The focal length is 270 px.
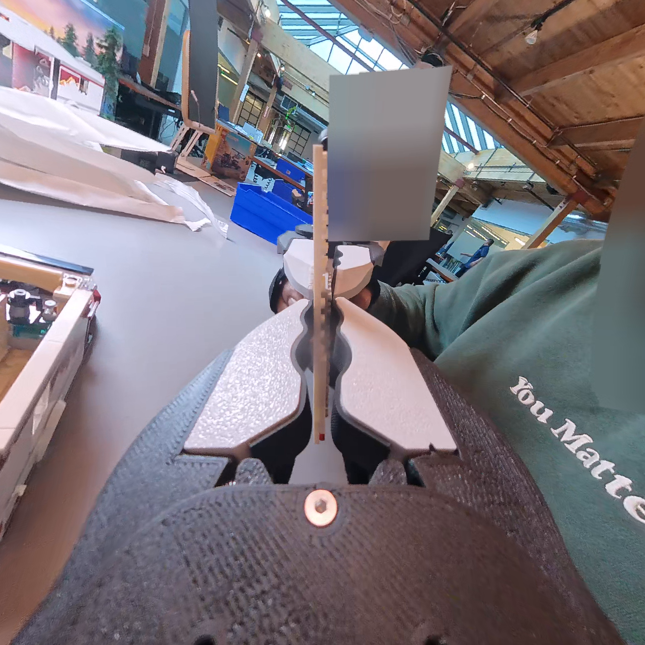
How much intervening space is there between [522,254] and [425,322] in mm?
143

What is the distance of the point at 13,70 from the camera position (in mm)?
390

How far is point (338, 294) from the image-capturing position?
0.16 m

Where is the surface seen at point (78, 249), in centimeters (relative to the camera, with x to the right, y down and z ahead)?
(-27.0, -8.1, 29.9)

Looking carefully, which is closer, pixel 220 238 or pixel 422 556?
pixel 422 556

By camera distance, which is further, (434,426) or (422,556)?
(434,426)

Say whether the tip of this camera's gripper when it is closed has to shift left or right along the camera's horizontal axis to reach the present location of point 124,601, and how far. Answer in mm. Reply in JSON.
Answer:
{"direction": "left", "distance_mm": 28}

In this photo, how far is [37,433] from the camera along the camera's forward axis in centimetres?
13.0

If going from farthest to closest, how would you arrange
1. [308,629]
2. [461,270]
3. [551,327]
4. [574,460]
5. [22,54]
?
1. [461,270]
2. [22,54]
3. [551,327]
4. [574,460]
5. [308,629]

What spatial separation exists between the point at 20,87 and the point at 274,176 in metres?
2.63

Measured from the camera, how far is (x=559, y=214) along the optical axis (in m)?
4.80

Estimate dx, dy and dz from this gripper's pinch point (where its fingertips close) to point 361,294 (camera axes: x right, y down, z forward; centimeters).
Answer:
(3.7, -1.7, 11.0)

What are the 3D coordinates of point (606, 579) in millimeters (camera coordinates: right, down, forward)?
(148, 134, 141)

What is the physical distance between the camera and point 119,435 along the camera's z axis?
176mm

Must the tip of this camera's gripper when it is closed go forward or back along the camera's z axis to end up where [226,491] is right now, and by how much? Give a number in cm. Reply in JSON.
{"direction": "back", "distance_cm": 9.2}

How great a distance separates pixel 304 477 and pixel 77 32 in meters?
0.71

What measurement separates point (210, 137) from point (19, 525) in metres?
1.46

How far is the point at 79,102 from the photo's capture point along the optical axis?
461mm

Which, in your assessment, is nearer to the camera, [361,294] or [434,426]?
[434,426]

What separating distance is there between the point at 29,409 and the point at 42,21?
0.61 meters

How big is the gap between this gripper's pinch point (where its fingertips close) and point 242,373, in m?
0.07

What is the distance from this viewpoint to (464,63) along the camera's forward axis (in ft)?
13.00

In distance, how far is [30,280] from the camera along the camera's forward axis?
0.15m

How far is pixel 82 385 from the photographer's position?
0.618 ft

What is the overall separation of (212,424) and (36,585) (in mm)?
135

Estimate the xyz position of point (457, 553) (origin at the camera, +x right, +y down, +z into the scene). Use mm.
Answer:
(22, 38, 44)

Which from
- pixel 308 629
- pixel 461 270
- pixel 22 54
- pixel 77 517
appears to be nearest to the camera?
pixel 308 629
